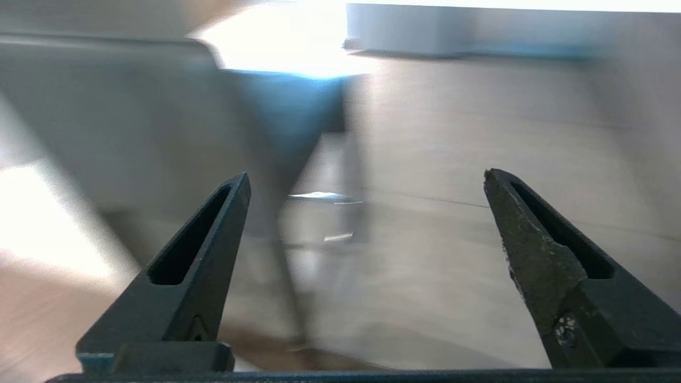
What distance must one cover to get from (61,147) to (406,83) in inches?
60.82

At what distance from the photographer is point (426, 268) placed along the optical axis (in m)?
1.022

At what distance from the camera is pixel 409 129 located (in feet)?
4.856

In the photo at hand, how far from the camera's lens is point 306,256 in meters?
1.085

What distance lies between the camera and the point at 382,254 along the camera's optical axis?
106.6cm

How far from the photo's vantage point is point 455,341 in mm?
865

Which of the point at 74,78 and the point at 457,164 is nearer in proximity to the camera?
the point at 74,78

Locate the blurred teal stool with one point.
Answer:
(288, 106)

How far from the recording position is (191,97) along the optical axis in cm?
33.7

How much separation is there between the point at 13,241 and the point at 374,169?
1285mm

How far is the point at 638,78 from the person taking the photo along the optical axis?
1371 millimetres

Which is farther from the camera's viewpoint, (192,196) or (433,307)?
(433,307)

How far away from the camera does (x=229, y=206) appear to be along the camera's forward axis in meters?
0.097

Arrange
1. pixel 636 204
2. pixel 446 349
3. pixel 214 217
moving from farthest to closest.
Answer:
pixel 636 204, pixel 446 349, pixel 214 217

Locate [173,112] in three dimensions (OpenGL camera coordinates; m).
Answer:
(-0.179, 0.084, -0.357)

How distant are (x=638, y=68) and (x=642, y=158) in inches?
16.18

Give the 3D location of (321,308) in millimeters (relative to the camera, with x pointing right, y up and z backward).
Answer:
(-62, -327, -956)

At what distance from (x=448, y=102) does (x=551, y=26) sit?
72.7 cm
